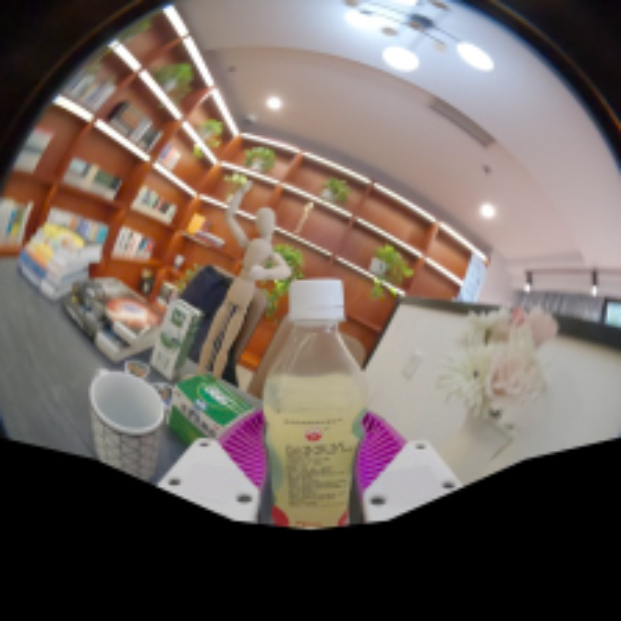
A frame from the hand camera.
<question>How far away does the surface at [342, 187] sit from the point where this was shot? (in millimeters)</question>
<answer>Roughly 2175 mm.</answer>
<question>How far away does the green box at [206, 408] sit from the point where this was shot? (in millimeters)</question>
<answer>Roughly 246 mm.</answer>
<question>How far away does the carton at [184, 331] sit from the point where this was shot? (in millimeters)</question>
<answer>Roughly 351 mm.</answer>
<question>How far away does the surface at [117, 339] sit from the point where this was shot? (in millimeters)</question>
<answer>Roughly 316 mm.</answer>
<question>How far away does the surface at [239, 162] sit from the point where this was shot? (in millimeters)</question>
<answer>Roughly 2325 mm.</answer>
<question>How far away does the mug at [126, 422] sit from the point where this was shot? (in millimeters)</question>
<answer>Roughly 175 mm.</answer>
